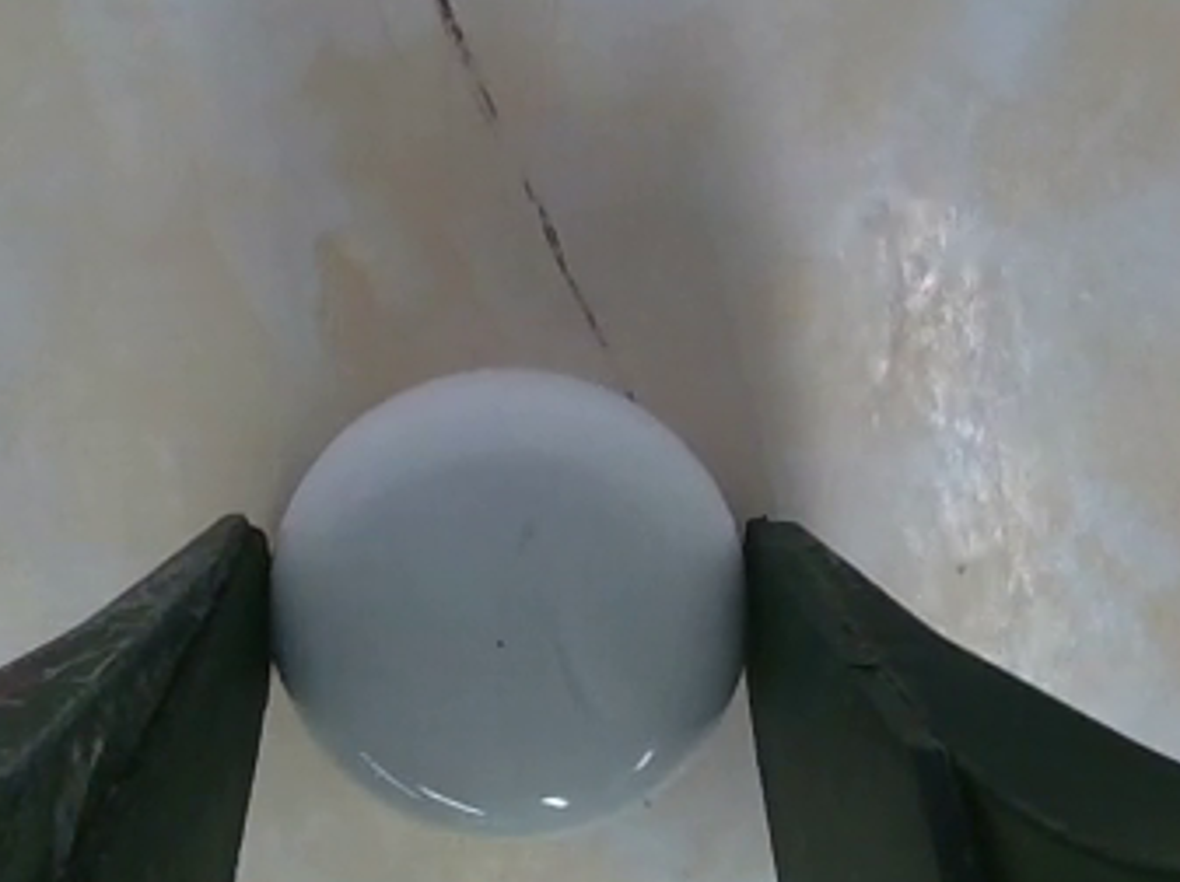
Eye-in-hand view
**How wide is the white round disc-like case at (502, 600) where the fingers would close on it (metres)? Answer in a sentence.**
Side to side, the width of the white round disc-like case at (502, 600) is about 0.046 metres.

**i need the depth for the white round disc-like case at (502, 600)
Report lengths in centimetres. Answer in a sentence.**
The white round disc-like case at (502, 600) is at a depth of 13.1 centimetres.

